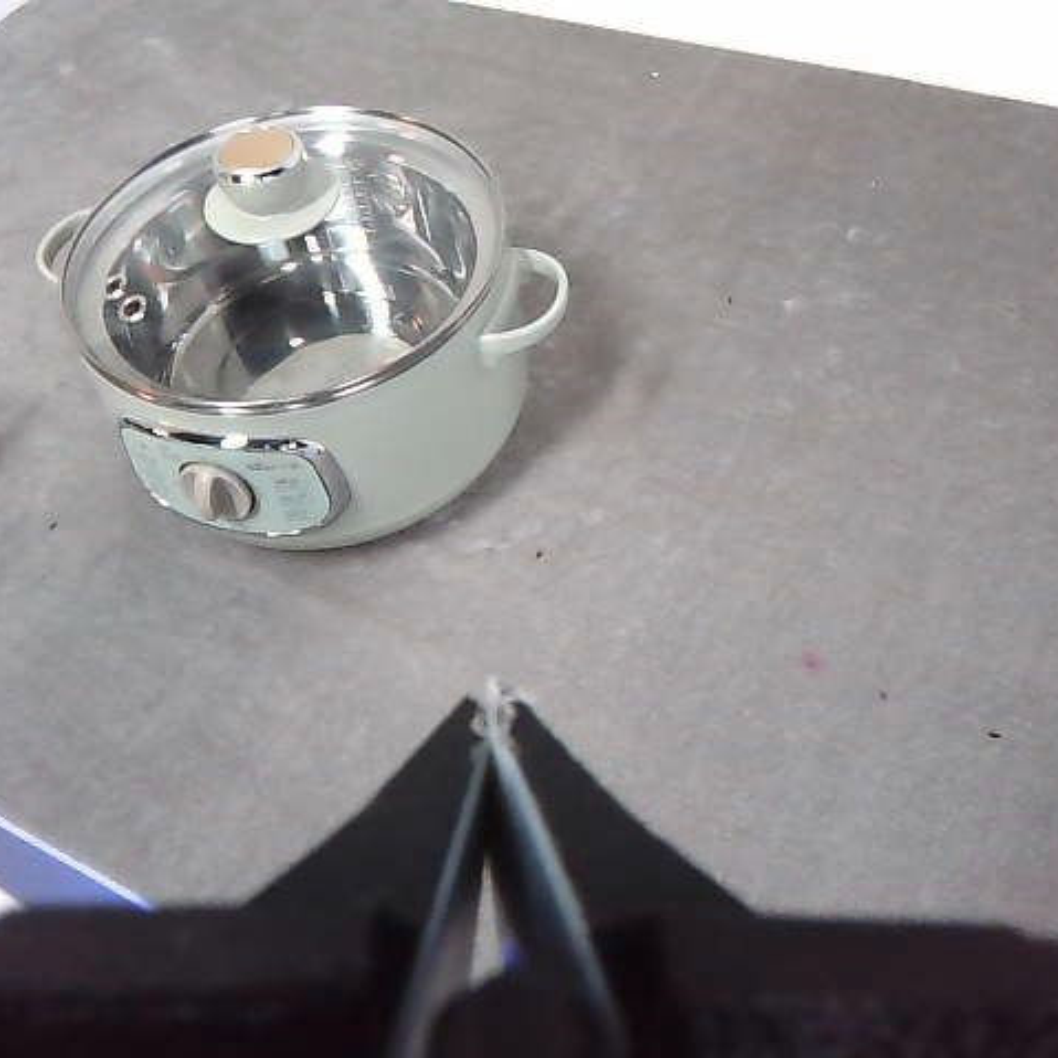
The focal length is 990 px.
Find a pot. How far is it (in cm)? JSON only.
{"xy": [290, 297], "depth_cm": 61.8}
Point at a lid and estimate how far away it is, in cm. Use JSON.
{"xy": [246, 288], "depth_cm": 60.5}
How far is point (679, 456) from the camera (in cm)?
59.1
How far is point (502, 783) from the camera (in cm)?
10.7
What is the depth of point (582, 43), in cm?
84.9
